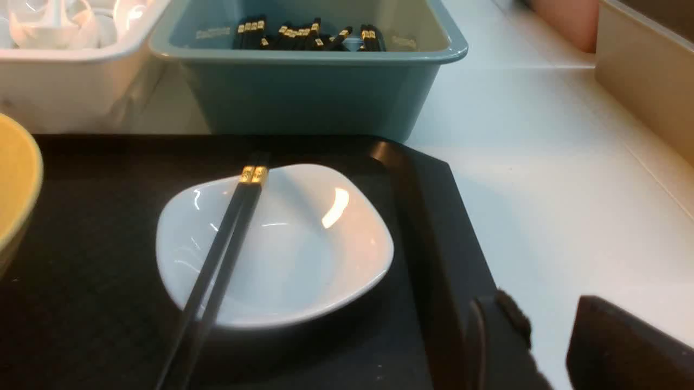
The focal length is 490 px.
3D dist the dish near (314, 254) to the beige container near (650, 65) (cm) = 35
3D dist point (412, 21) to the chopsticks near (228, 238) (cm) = 32
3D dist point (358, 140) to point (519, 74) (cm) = 25
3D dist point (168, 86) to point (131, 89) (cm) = 10
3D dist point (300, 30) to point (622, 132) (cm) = 36
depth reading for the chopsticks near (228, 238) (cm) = 28
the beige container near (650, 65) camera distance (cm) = 44
